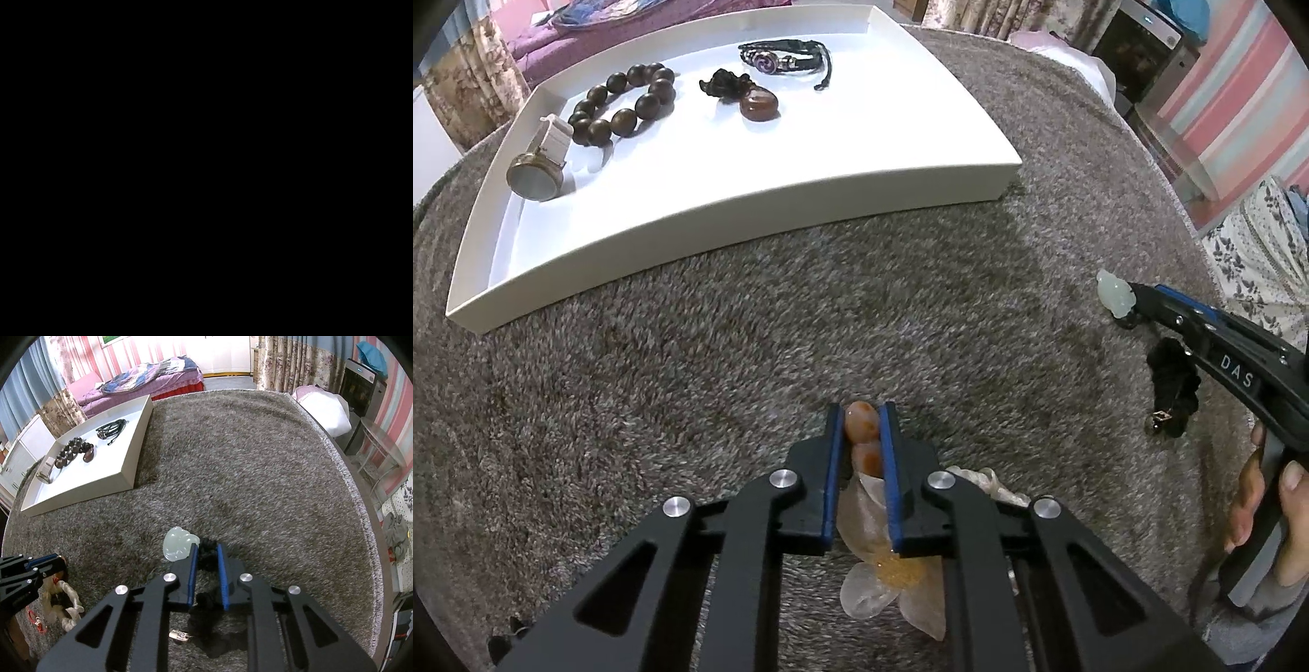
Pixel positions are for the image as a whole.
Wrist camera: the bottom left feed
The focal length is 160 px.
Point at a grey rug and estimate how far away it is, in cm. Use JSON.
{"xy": [245, 470], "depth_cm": 17.8}
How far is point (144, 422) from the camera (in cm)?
23.2
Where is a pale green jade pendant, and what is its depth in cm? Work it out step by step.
Pixel: (178, 546)
Endpoints: (170, 561), (187, 530)
Size in pixels = √((187 − 170)² + (561 − 530)²) = 35 px
Real size ≈ 3.1 cm
Depth = focal length × real size ÷ size in pixels = 160 × 3.1 ÷ 35 = 14.2 cm
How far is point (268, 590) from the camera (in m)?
0.064
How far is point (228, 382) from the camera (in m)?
2.219
